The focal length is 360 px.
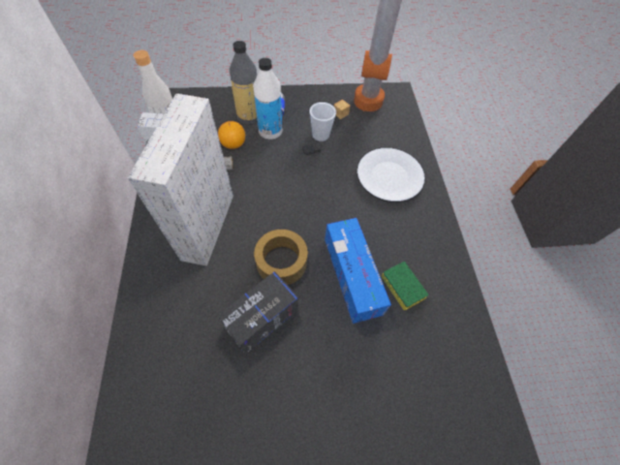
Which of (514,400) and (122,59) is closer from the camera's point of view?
(514,400)

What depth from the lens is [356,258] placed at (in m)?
0.713

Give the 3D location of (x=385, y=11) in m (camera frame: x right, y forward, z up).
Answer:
(0.167, 0.794, 0.494)

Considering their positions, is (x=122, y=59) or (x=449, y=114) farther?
(x=122, y=59)

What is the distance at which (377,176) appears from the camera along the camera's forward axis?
90.0 cm

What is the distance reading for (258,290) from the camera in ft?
2.174

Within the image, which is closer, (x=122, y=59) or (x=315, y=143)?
(x=315, y=143)

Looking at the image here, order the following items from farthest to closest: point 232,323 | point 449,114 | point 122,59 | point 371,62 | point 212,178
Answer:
1. point 122,59
2. point 449,114
3. point 371,62
4. point 212,178
5. point 232,323

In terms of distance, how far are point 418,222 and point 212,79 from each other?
2.014 m

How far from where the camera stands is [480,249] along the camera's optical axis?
1.791m

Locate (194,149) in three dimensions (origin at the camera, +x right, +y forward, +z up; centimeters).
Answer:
(-19.3, 59.3, 13.8)

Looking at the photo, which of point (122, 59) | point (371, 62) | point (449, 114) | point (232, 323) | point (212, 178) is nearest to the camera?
point (232, 323)

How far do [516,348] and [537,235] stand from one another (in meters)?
0.572

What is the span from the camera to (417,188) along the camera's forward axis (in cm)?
87.4

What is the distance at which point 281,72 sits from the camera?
2.417 m

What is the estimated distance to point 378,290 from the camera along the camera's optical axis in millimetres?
681

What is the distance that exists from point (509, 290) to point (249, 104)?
147.0 cm

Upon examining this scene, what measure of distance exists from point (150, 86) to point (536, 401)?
5.761 feet

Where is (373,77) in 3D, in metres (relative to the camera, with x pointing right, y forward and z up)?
(0.167, 0.936, 0.409)

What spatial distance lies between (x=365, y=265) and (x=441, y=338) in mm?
209

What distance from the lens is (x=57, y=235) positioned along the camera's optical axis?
84.8cm

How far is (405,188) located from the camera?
88.2 cm

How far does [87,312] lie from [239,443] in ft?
2.004
